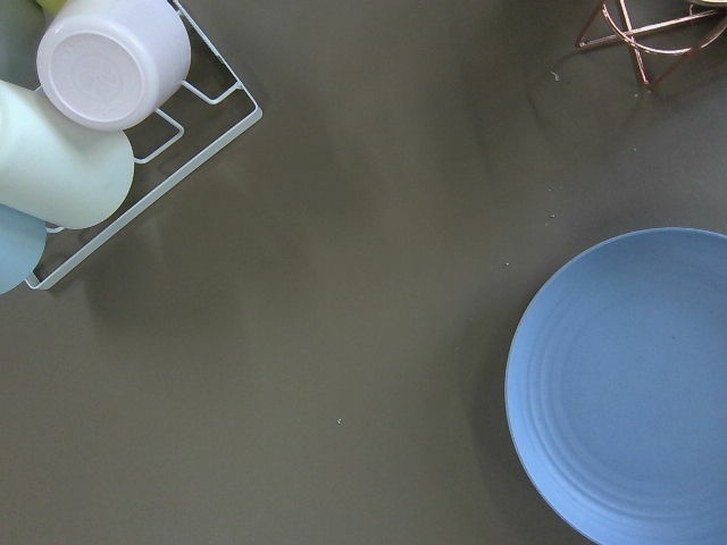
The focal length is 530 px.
[request] how about point (293, 304), is it farther than 0.66m from the camera
[reply] No
[request] how about point (205, 152), is it farther than 0.5m from the camera
[reply] No
[request] how about point (558, 484), is it farther than 0.3m from the camera
[reply] Yes
[request] how about point (594, 228), is it farther than 0.7m from the camera
[reply] No
[request] how about point (700, 223), is it farther than 0.8m from the camera
[reply] No
[request] how about point (456, 387), is it farther than 0.9m from the camera
[reply] No
